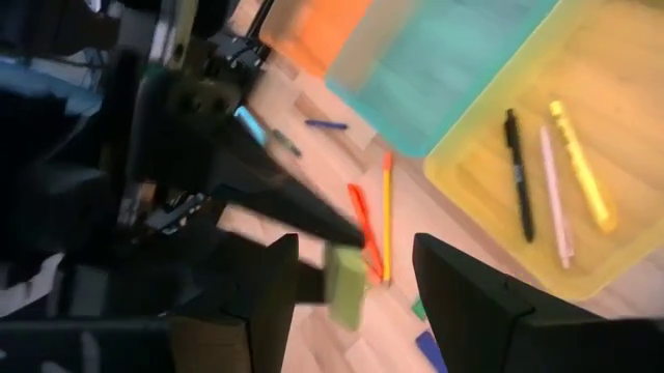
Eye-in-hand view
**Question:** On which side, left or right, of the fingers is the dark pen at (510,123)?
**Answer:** right

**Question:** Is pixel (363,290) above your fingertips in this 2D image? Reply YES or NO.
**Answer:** NO

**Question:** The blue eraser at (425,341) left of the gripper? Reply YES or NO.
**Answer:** NO

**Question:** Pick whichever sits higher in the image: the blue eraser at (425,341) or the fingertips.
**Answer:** the fingertips

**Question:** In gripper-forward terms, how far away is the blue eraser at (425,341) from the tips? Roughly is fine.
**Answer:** about 215 mm

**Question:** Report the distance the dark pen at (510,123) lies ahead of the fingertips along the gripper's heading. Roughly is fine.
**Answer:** about 271 mm

